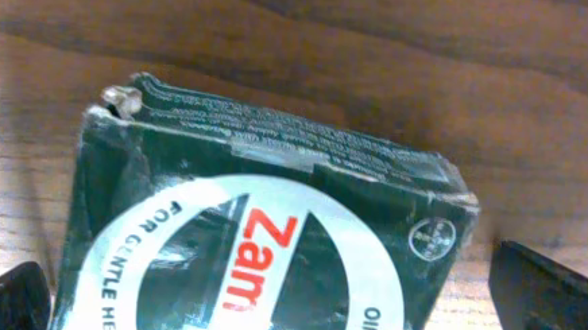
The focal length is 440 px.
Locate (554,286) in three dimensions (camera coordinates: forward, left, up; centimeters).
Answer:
(8.0, -4.4, -2.1)

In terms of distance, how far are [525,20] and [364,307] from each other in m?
0.061

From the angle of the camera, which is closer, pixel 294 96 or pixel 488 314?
pixel 294 96

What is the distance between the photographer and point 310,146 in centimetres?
7.7

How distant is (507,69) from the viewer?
0.087m

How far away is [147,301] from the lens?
0.075 meters

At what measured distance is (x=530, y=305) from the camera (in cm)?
8.7

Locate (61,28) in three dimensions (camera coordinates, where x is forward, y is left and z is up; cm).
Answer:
(7.9, 4.5, 2.6)

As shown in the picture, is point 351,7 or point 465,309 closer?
point 351,7

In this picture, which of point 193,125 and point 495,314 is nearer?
point 193,125

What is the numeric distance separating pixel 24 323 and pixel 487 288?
9.8cm

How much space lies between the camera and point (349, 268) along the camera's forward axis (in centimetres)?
7.6

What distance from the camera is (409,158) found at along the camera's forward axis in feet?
0.281

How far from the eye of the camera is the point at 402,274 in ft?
0.254

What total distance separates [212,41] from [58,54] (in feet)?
0.100

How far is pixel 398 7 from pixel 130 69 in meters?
0.053

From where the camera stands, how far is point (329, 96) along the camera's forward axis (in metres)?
0.087

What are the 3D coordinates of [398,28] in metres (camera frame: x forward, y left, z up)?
(0.083, -0.020, 0.026)

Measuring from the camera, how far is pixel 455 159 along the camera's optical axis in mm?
93

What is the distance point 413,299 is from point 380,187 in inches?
0.87
